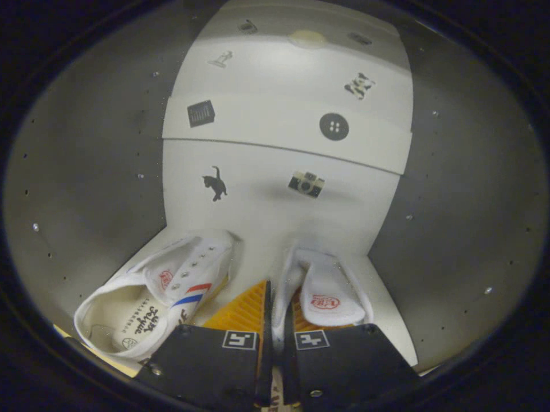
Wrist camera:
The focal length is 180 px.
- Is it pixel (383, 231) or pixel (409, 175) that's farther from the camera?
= pixel (383, 231)
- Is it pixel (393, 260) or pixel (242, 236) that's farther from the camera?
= pixel (242, 236)
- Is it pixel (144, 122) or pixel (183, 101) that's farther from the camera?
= pixel (183, 101)
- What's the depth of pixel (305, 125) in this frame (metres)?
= 0.199
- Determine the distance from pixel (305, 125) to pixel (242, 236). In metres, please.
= 0.190
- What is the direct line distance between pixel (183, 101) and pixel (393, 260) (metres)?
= 0.371
